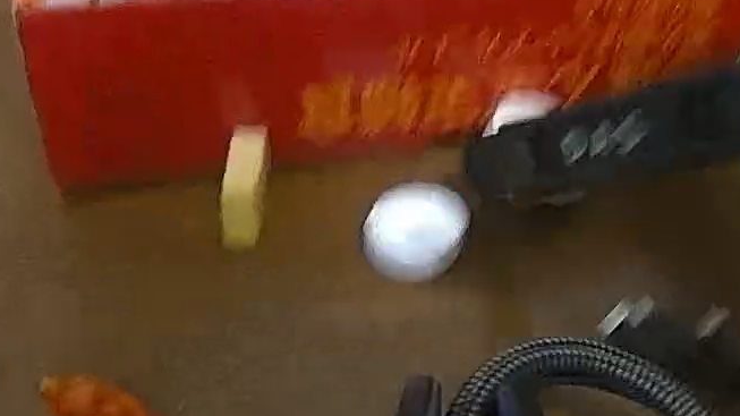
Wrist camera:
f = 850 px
Moving rightward in the image from the plug, is the gripper heading away from or toward the puck?
=> away from
Which way, right or left, should you tell someone standing in front of the camera and facing it to turn so the plug is straight ahead?
=> left
